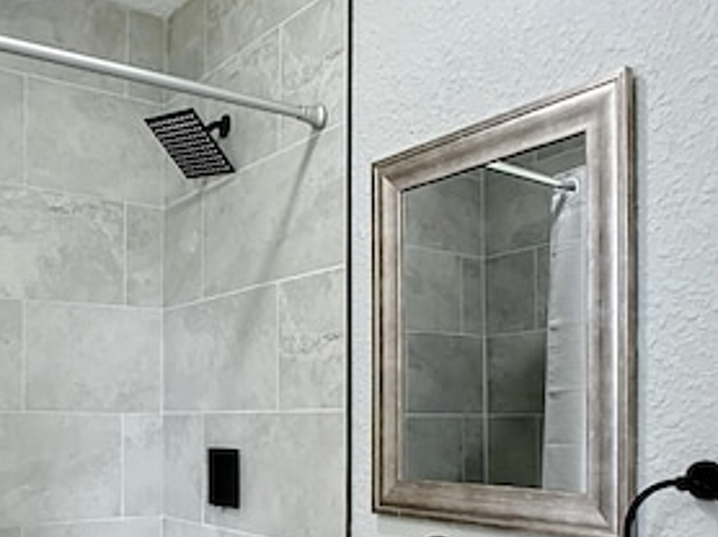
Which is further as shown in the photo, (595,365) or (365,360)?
(365,360)

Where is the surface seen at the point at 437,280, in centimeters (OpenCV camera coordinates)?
(14, 3, 166)

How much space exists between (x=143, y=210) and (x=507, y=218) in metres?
1.26

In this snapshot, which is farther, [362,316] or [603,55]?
[362,316]

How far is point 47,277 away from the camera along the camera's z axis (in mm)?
2214

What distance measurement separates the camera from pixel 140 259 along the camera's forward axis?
2409 millimetres

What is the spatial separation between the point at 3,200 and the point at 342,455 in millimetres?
1151

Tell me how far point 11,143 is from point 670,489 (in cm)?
180

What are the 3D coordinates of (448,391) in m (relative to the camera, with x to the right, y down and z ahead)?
(0.16, 0.24, 1.60)

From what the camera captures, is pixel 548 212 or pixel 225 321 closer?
pixel 548 212

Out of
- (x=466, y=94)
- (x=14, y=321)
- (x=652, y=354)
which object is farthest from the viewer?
(x=14, y=321)

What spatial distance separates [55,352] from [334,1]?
112 centimetres

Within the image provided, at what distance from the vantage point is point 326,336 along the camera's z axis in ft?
6.11

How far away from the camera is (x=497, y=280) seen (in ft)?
5.09

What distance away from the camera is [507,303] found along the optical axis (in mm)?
1527

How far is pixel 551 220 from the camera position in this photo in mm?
1472

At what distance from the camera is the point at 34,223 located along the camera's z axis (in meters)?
2.22

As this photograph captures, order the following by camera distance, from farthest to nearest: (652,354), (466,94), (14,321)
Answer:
(14,321) → (466,94) → (652,354)

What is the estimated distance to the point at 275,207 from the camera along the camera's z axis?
2.07 m

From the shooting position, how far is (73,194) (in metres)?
2.30

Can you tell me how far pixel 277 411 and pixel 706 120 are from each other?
1.08m

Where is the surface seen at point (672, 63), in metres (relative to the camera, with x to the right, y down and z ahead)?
(0.44, -0.28, 1.35)

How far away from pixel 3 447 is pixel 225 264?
759 millimetres
